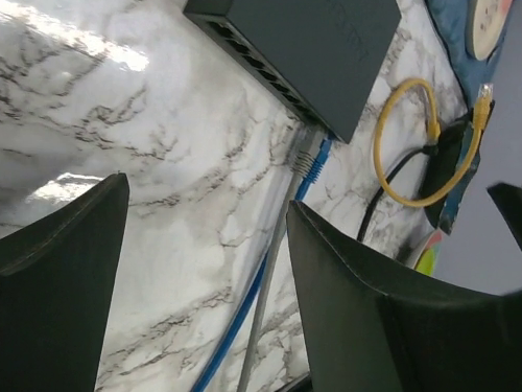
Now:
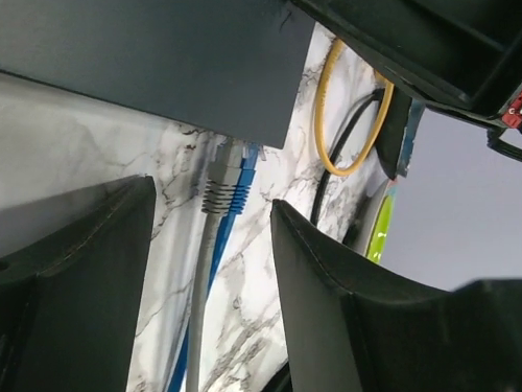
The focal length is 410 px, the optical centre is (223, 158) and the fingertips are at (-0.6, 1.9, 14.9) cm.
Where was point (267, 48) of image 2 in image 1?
[349, 69]
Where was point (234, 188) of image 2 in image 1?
[313, 160]
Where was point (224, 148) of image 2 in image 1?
[311, 132]
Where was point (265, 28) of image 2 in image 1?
[350, 56]
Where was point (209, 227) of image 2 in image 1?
[294, 182]
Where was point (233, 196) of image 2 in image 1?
[312, 166]
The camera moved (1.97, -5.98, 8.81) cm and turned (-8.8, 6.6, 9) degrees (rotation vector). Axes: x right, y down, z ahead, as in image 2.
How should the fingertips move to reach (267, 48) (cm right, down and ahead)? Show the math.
Match in image 1: (349, 69)
Lens distortion: small
Corrected for the turn = (349, 69) rotated by (8.8, -6.6, -9) degrees = (283, -12)
Shift in y = -12 − 48 = -60 px
Pixels from centre = -12 − 158 = -170 px
Depth = (focal length × move down − pixels from centre × move ahead) ÷ shift = (410 × (-5.98) − (-170) × 8.81) ÷ (-60) = (-2451.8 − (-1497.7)) ÷ (-60) = -954.1 ÷ (-60) = 15.9 cm
Right of the camera = (x − centre x) × depth ÷ focal length = (267 − 223) × 15.9 ÷ 410 = 1.7 cm
Down from the camera = (y − centre y) × depth ÷ focal length = (48 − 158) × 15.9 ÷ 410 = -4.3 cm
From the fingertips = (right, down, depth) − fingertips = (1.7, -4.3, 15.9) − (-0.6, 1.9, 14.9) = (2.3, -6.2, 1.0) cm
If I closed now, would that point be between the fingertips? no
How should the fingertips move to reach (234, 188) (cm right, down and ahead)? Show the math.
Match in image 1: (313, 160)
Lens distortion: small
Corrected for the turn = (313, 160) rotated by (8.8, -6.6, -9) degrees = (260, 87)
Shift in y = 87 − 188 = -101 px
Pixels from centre = 87 − 158 = -71 px
Depth = (focal length × move down − pixels from centre × move ahead) ÷ shift = (410 × (-5.98) − (-71) × 8.81) ÷ (-101) = (-2451.8 − (-625.51)) ÷ (-101) = -1826.29 ÷ (-101) = 18.1 cm
Right of the camera = (x − centre x) × depth ÷ focal length = (234 − 223) × 18.1 ÷ 410 = 0.5 cm
Down from the camera = (y − centre y) × depth ÷ focal length = (188 − 158) × 18.1 ÷ 410 = 1.3 cm
From the fingertips = (right, down, depth) − fingertips = (0.5, 1.3, 18.1) − (-0.6, 1.9, 14.9) = (1.1, -0.6, 3.2) cm
If I closed now, would that point be between the fingertips? no
